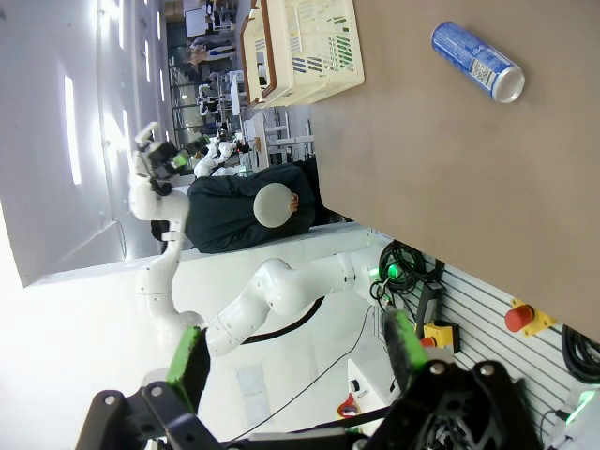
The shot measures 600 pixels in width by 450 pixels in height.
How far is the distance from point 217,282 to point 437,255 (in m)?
1.43

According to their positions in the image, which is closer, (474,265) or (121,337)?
(474,265)

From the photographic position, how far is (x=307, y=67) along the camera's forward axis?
2.077 feet

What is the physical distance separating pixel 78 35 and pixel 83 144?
1304 mm

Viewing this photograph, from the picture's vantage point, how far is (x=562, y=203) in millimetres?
296

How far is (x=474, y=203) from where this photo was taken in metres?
0.45

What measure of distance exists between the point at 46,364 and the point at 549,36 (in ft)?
8.87

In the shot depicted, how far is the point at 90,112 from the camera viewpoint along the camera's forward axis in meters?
3.17

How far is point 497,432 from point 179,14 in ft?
24.08

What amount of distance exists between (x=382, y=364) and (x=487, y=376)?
1118 millimetres

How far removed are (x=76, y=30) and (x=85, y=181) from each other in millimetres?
1749

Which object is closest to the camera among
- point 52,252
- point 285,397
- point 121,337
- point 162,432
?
point 162,432

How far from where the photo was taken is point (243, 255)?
1.80 metres

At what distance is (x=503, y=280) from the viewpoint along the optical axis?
40.8 centimetres

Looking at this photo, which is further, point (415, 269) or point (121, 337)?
point (121, 337)

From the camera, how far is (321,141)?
102.2 cm

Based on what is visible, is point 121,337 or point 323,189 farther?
point 121,337

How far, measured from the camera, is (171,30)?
18.130 feet

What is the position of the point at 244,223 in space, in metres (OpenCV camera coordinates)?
(-0.300, -0.045, 1.818)

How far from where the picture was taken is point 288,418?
1892mm

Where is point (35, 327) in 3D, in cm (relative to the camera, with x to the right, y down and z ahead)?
(-172.6, 62.5, 167.1)

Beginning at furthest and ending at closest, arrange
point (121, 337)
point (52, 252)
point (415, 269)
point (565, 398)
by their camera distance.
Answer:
point (52, 252) → point (121, 337) → point (415, 269) → point (565, 398)

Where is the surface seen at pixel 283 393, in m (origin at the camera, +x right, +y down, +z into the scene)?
(-0.101, 1.009, 1.959)
